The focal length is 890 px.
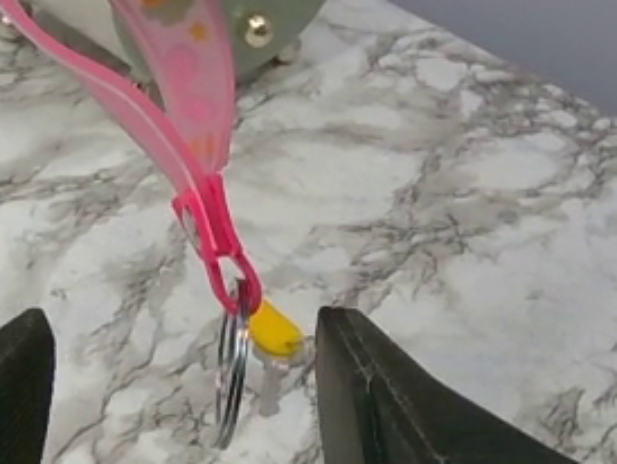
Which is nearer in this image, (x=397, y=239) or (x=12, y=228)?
(x=12, y=228)

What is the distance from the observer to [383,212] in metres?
0.537

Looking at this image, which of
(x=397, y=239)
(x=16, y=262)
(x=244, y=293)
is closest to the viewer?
(x=244, y=293)

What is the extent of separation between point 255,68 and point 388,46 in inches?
5.43

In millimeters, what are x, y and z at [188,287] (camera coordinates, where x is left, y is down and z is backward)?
(62, 28, -449)

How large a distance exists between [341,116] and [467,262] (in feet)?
0.509

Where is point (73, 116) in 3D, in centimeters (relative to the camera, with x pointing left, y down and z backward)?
(14.9, -7.3, -54.6)

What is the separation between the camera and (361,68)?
26.69 inches

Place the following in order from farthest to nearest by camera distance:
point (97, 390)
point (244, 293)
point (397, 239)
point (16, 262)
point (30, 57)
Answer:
1. point (30, 57)
2. point (397, 239)
3. point (16, 262)
4. point (97, 390)
5. point (244, 293)

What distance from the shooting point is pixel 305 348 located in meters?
0.432

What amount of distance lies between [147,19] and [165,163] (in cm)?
2.5

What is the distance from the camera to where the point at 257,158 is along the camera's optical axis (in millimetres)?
552

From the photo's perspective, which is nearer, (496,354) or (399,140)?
(496,354)

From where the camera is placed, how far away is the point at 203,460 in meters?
0.370

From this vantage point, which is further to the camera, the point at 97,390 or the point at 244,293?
the point at 97,390

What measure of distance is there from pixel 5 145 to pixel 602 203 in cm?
38.3

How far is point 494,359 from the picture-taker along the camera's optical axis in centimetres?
45.9

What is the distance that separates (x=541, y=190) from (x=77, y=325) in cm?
32.6

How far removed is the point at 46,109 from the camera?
544 mm

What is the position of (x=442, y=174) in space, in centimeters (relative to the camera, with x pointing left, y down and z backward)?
(-8.5, -3.7, -58.3)

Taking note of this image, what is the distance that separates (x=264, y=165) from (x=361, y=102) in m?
0.121

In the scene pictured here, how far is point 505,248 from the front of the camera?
0.535 m

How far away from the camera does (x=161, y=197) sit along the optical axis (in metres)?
0.502
